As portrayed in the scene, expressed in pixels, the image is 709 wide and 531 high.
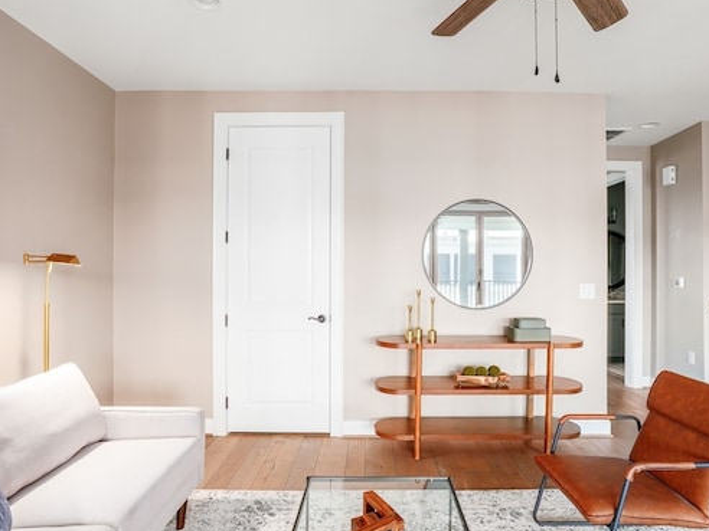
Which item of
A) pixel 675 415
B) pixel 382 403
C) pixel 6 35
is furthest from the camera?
pixel 382 403

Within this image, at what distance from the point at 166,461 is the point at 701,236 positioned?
15.1ft

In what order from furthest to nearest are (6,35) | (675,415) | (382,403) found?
(382,403) → (6,35) → (675,415)

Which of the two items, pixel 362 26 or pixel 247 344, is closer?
pixel 362 26

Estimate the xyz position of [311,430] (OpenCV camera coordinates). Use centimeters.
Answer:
(-32, 126, 337)

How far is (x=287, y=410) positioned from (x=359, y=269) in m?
1.21

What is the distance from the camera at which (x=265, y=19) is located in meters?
2.43

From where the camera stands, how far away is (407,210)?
3.37 metres

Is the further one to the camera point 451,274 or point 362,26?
point 451,274

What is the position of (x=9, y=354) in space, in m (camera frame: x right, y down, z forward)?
(-1.85, 0.48, 2.43)

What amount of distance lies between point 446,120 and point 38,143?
2.67 metres

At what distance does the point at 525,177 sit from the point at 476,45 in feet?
3.68

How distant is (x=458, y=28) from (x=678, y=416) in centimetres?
202

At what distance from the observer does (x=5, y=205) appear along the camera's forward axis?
2.40 metres

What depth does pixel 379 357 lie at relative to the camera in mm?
3355

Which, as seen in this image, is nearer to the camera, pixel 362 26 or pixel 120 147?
pixel 362 26

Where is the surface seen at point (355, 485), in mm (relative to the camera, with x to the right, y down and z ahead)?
(6, 961, 1922)

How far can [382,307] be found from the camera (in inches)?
132

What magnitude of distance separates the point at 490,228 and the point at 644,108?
1.71 metres

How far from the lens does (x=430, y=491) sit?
1868 mm

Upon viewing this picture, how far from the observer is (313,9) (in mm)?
2324

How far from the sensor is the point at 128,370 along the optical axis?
341cm

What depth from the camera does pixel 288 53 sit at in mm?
2807
